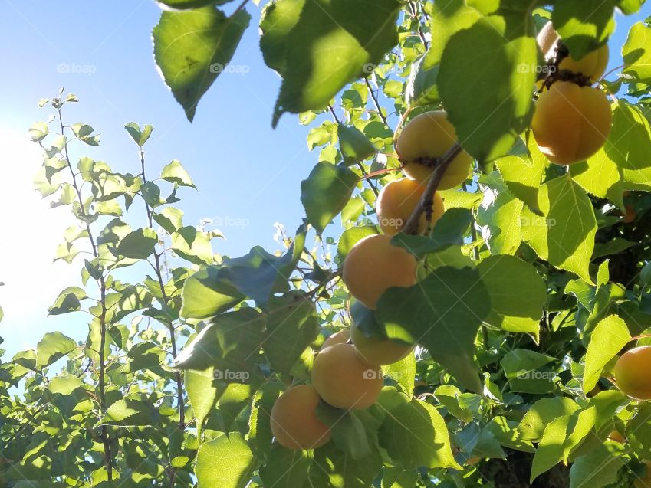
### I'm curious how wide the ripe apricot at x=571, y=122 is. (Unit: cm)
4.7

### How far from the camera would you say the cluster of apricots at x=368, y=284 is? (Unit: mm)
505

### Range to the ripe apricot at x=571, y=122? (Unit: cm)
53.8

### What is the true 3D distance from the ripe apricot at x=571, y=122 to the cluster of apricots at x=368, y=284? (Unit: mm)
159

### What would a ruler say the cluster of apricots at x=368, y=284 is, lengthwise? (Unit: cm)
22.0

